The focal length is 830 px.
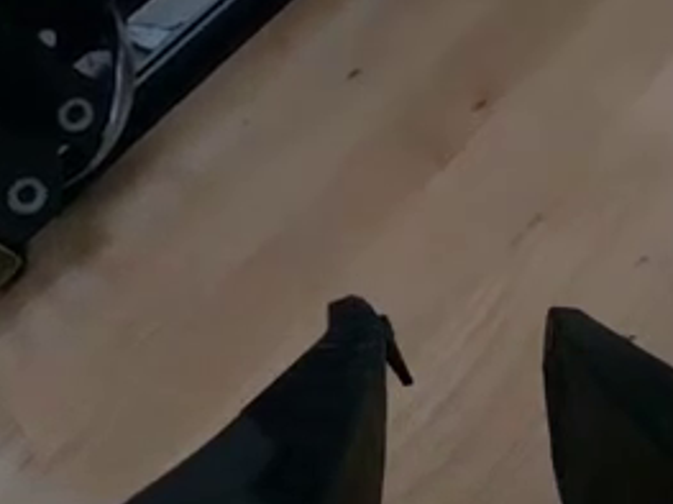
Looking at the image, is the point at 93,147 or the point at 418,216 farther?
the point at 93,147

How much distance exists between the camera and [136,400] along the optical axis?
0.274 metres

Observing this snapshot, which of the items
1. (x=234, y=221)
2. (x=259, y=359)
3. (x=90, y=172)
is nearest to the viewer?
(x=259, y=359)

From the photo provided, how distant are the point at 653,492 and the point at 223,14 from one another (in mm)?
366

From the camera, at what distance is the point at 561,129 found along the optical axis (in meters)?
0.257

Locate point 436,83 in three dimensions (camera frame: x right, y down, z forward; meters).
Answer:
(0.038, -0.064, 0.307)

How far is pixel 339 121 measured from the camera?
32.3cm

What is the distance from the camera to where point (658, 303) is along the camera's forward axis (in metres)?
0.201

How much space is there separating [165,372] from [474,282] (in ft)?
0.354

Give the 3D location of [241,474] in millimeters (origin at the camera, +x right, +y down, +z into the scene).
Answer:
(-7, 17, 65)

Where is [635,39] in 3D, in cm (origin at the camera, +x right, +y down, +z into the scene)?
(10.0, -7.1, 26.8)

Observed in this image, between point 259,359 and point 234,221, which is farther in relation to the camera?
point 234,221

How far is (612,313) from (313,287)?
98 mm

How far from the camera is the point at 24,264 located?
36.1 cm

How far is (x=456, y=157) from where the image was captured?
274 mm

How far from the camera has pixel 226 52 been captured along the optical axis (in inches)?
15.88

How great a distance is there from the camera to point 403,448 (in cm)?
21.1

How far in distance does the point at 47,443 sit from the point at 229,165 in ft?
0.413

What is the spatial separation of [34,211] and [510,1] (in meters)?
0.198

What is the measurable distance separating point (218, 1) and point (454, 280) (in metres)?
0.231

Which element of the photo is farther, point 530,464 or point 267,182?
point 267,182

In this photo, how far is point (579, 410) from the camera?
0.090m

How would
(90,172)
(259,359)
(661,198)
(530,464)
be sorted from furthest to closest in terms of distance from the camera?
1. (90,172)
2. (259,359)
3. (661,198)
4. (530,464)
